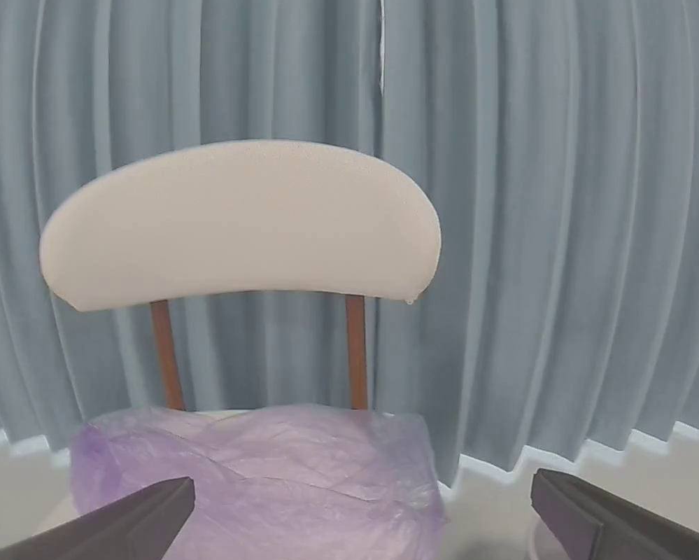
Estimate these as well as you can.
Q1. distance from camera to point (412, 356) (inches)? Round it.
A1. It's 32 inches away.

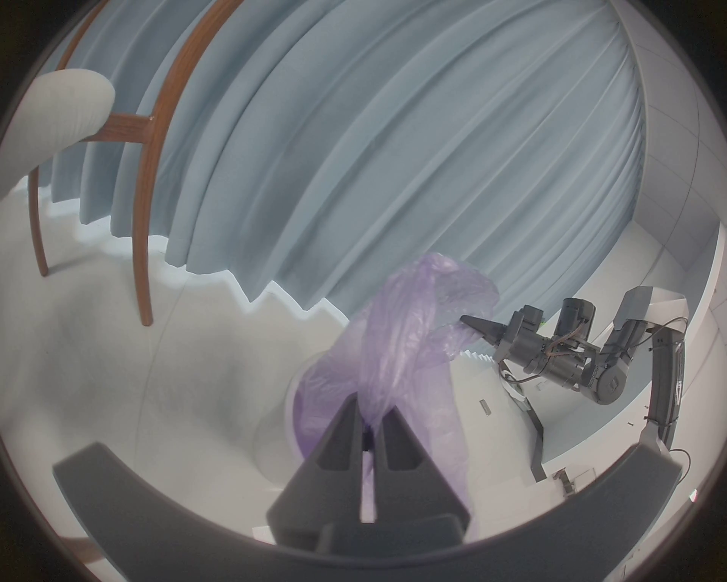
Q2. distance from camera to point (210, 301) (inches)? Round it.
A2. It's 17 inches away.

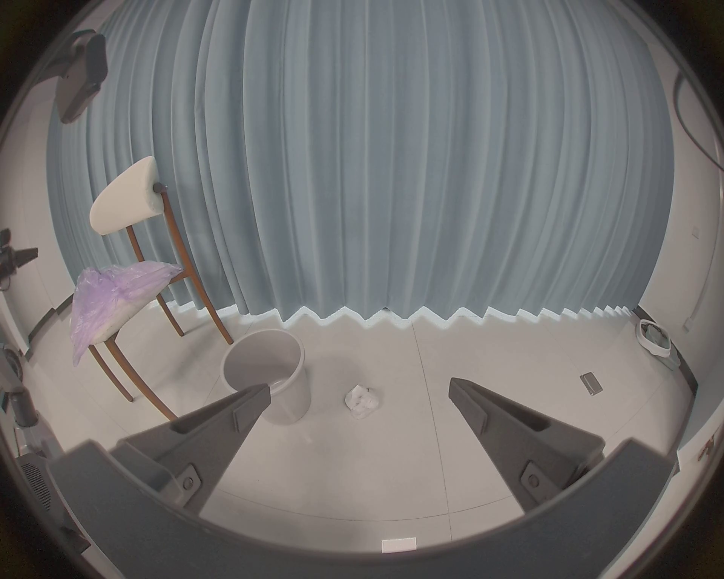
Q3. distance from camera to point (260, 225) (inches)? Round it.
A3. It's 25 inches away.

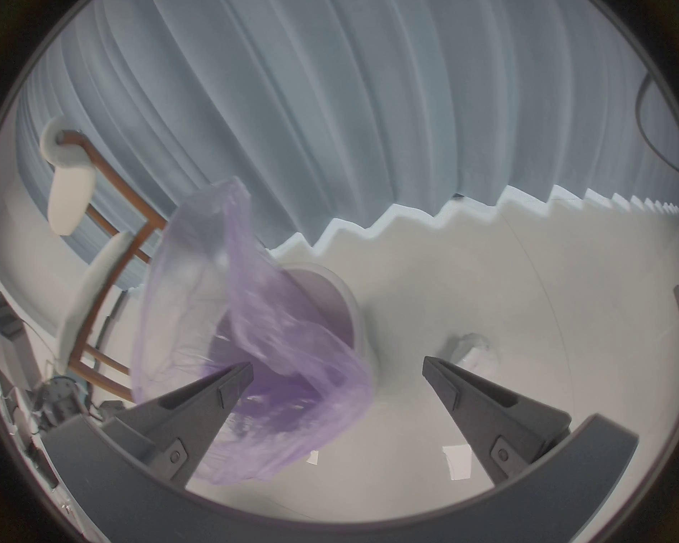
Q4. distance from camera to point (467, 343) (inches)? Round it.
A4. It's 10 inches away.

